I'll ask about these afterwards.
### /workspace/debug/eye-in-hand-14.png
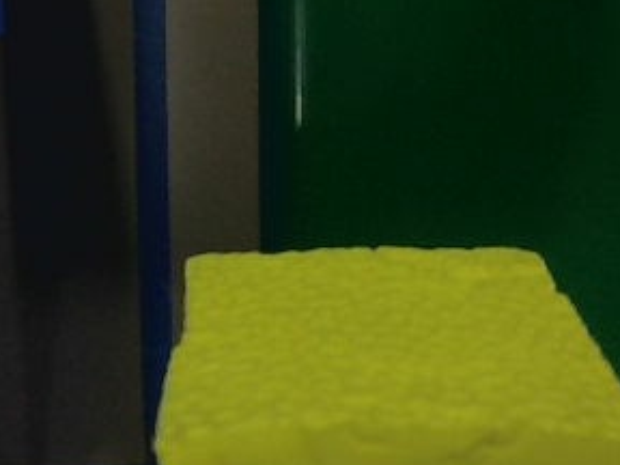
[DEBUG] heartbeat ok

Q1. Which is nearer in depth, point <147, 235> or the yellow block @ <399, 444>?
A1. the yellow block @ <399, 444>

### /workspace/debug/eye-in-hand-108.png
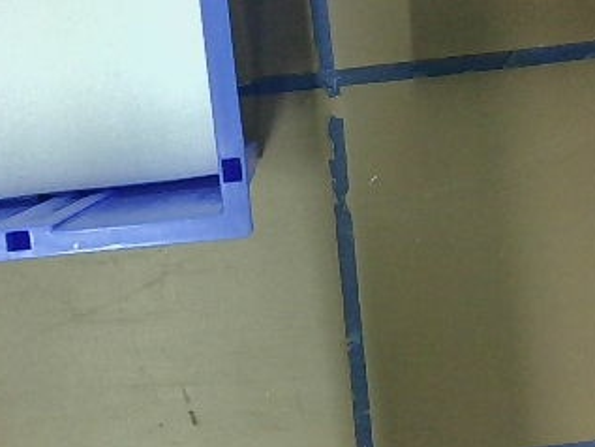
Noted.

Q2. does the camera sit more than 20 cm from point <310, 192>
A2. yes

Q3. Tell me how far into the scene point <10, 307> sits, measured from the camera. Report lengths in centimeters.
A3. 52.2 cm

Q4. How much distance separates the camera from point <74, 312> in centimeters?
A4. 52.3 cm

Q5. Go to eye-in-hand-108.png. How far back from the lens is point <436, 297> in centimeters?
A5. 52.1 cm

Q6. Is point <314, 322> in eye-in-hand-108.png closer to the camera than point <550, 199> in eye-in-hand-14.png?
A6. no

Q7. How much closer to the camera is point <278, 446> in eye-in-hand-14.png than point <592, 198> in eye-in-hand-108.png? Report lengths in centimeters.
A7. 39.4 cm

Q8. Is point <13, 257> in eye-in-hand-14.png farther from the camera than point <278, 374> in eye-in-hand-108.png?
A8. no

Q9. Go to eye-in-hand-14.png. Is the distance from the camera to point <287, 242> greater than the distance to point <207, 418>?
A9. yes

